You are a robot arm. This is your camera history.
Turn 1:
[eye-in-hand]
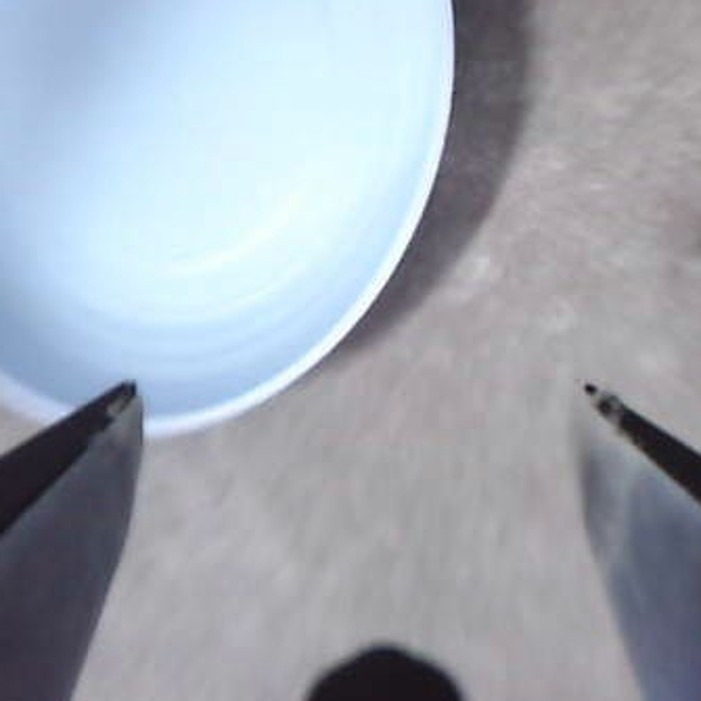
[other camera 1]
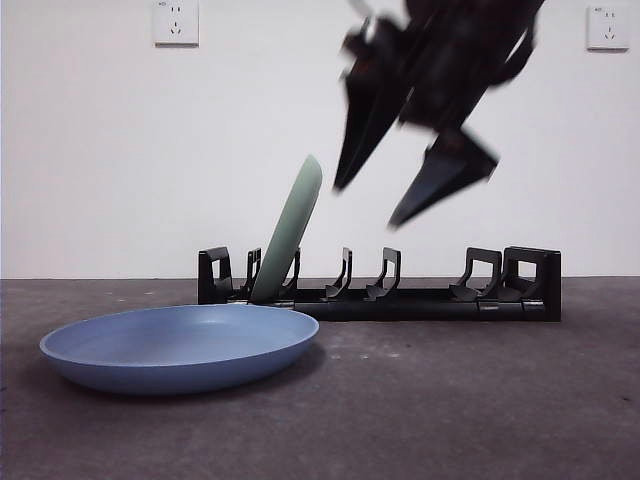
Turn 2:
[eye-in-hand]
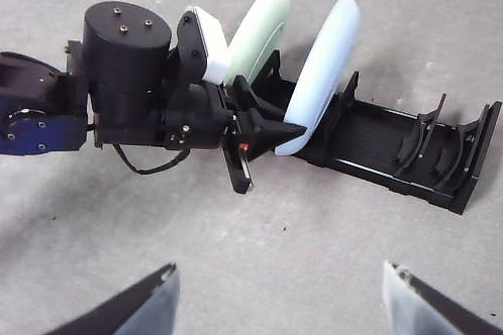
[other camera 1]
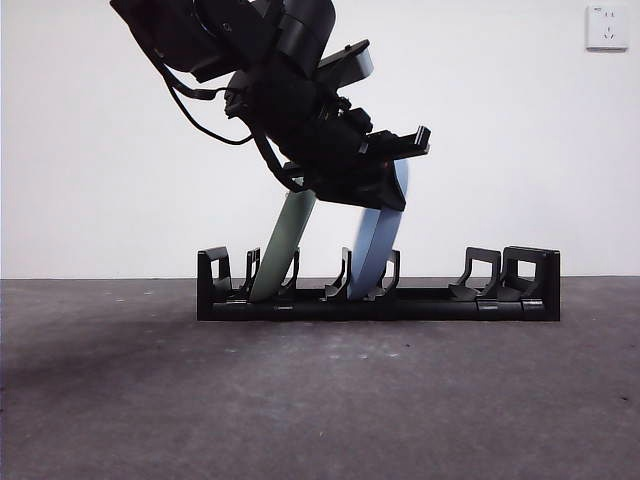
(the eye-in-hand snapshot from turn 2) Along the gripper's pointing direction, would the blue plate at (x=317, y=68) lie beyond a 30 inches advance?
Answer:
no
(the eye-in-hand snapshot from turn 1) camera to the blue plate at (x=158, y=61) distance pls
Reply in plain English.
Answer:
The image puts the blue plate at (x=158, y=61) at a depth of 11.5 inches.
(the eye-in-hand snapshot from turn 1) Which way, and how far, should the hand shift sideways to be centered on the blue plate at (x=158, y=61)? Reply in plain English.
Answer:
To be in line with the blue plate at (x=158, y=61), the fingertips should slide 2.6 inches to the left.
